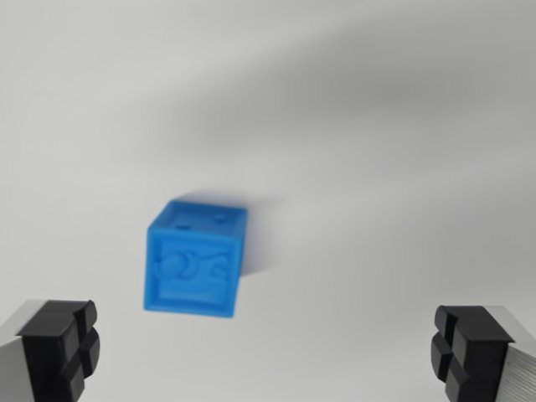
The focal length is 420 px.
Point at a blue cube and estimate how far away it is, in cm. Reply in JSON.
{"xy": [194, 239], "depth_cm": 24.3}
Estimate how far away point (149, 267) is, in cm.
24.3
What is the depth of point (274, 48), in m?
0.258
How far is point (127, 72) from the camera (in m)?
0.263
